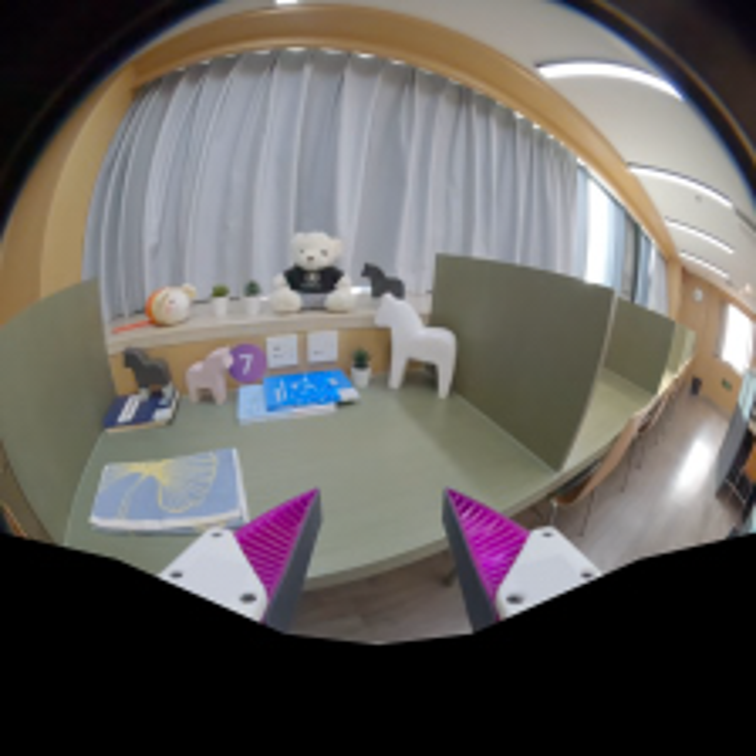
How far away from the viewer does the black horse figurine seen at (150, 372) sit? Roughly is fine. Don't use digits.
sixty centimetres
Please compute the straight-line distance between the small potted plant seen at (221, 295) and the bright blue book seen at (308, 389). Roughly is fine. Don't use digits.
forty-one centimetres
